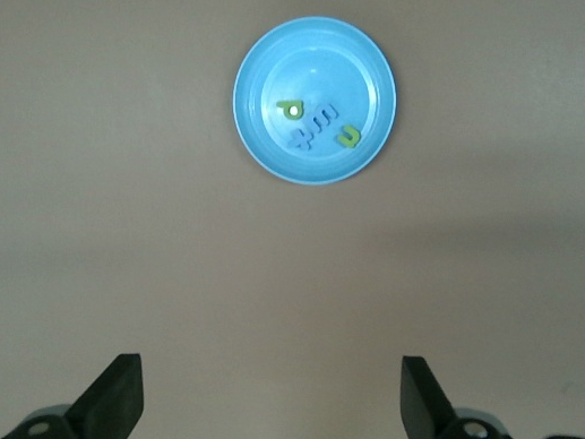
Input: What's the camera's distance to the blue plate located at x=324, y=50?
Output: The blue plate located at x=324, y=50 is at a depth of 0.533 m.
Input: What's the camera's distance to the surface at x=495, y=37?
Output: The surface at x=495, y=37 is at a depth of 0.520 m.
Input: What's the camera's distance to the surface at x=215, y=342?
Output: The surface at x=215, y=342 is at a depth of 0.635 m.
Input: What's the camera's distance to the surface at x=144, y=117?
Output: The surface at x=144, y=117 is at a depth of 0.582 m.
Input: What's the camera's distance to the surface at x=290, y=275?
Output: The surface at x=290, y=275 is at a depth of 0.604 m.
